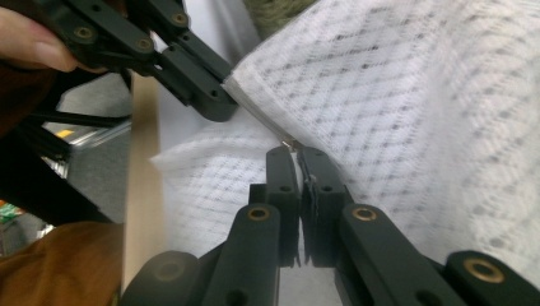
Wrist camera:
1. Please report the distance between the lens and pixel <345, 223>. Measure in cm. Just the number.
7
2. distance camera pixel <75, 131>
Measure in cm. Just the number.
136
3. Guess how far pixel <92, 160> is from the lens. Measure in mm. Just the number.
1219
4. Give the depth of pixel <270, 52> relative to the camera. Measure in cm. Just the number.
11
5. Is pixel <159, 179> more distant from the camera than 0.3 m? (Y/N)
N
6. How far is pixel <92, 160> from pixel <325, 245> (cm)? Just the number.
139
